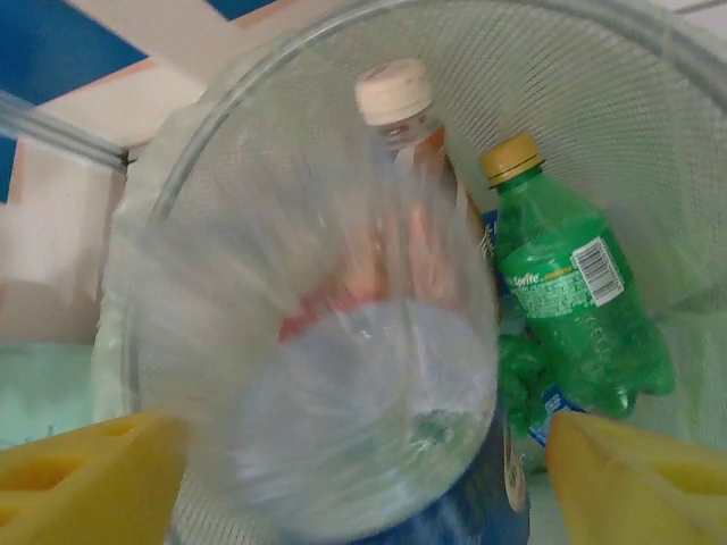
> If you counted objects on each side of the photo's vertical midline, which side's count, left or right, would include the yellow cap at (516, 156)?
Right
> The yellow cap at (516, 156) would fall on which page of a book spread, left or right, if the image is printed mirrored?
Left
